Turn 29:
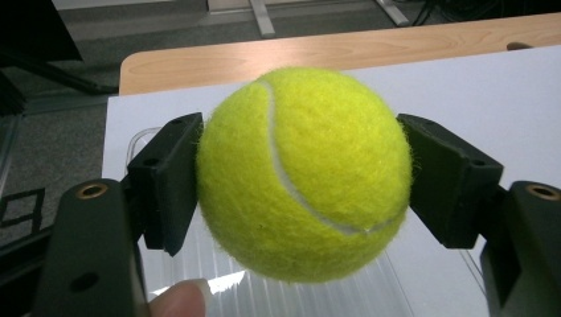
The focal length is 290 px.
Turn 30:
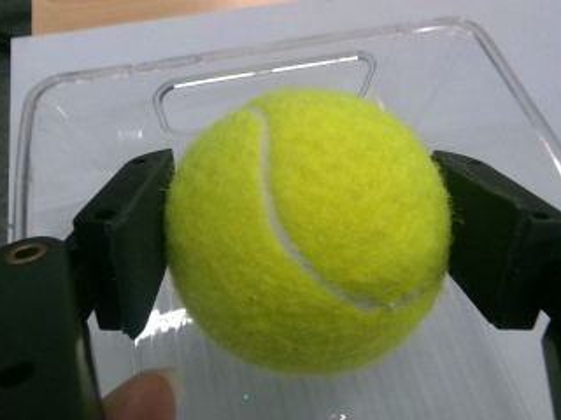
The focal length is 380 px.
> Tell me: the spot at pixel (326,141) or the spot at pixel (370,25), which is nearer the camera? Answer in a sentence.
Of the spot at pixel (326,141) and the spot at pixel (370,25), the shallower in depth is the spot at pixel (326,141).
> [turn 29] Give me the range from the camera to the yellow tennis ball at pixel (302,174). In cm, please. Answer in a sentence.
The image puts the yellow tennis ball at pixel (302,174) at a depth of 7.4 cm.
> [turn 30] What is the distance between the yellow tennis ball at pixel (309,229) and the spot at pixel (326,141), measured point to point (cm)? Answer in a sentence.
Measured in 3D, the distance from the yellow tennis ball at pixel (309,229) to the spot at pixel (326,141) is 2.0 cm.
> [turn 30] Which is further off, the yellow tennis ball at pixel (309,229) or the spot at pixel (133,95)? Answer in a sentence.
Of the yellow tennis ball at pixel (309,229) and the spot at pixel (133,95), the more distant from the viewpoint is the spot at pixel (133,95).
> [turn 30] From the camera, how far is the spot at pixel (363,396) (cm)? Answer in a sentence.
The estimated depth of the spot at pixel (363,396) from the camera is 15.2 cm.
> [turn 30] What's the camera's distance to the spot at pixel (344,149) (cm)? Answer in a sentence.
Looking through the camera, the spot at pixel (344,149) is about 7.9 cm away.
